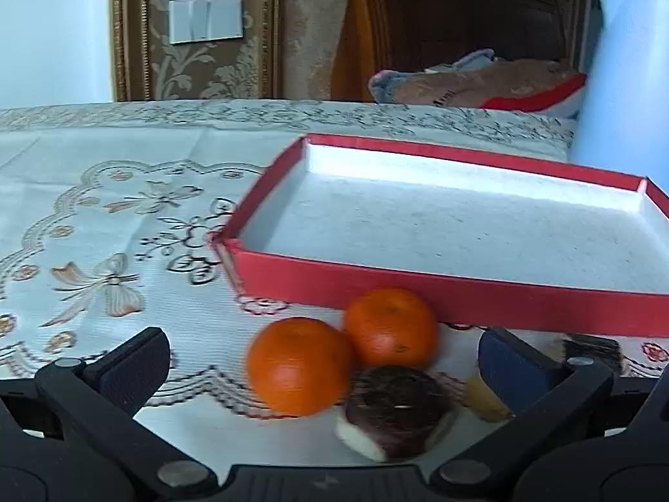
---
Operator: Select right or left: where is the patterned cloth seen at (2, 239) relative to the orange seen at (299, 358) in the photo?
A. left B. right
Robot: A
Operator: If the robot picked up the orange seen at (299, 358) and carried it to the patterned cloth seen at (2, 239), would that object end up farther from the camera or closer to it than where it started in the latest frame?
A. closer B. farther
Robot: B
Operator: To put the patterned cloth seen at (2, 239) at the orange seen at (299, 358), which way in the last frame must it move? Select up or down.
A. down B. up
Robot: A
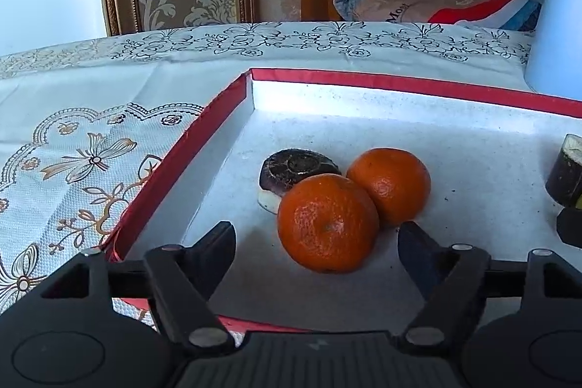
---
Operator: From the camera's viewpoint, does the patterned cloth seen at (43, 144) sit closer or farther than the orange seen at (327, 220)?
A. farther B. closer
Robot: A
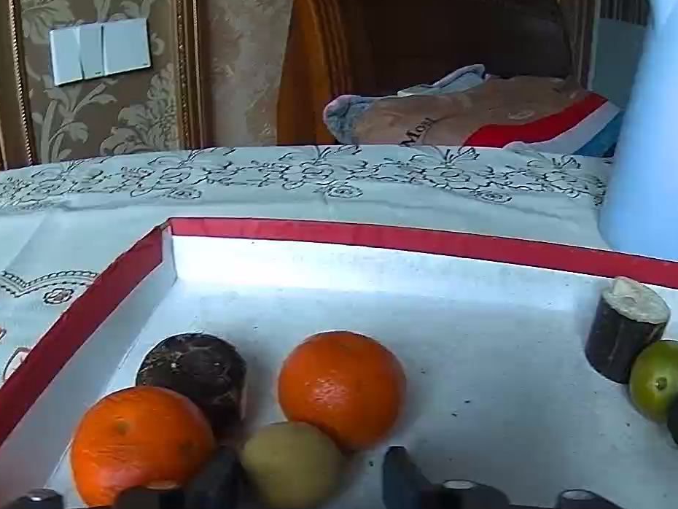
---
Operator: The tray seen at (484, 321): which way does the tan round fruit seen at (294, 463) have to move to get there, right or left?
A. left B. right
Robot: B
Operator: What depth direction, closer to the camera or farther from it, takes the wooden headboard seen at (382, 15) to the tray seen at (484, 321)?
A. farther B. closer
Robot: B
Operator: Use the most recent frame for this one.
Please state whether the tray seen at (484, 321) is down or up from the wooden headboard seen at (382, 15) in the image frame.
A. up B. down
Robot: B
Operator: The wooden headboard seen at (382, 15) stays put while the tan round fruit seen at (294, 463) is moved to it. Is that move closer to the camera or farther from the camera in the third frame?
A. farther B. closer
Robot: A
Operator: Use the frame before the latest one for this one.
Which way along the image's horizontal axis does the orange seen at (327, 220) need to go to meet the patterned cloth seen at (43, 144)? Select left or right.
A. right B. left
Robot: B
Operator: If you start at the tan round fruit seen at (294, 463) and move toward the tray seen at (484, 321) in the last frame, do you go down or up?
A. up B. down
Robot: A
